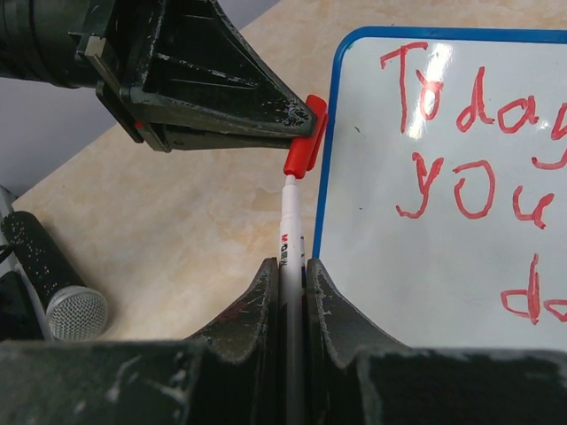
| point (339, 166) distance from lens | 24.5 cm |
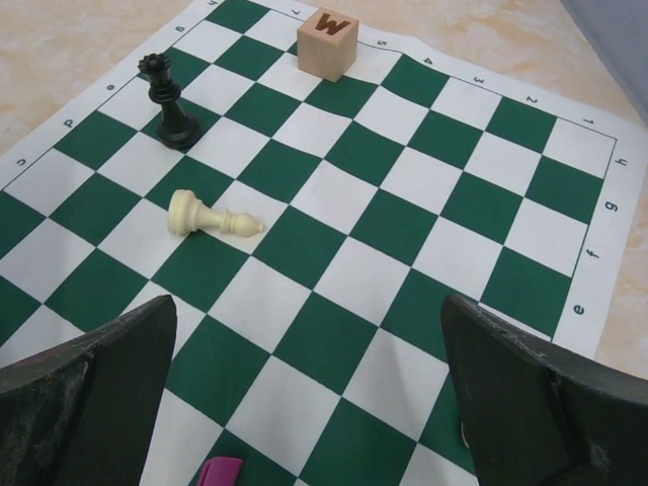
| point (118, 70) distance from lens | 30.0 cm |
